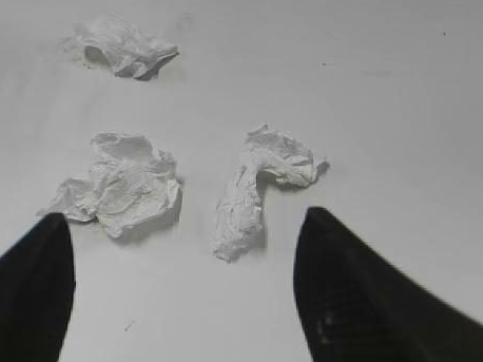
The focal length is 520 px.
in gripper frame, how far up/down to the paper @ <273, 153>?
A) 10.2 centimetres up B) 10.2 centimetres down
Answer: B
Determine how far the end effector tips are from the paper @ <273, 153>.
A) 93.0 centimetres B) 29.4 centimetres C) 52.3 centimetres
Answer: B
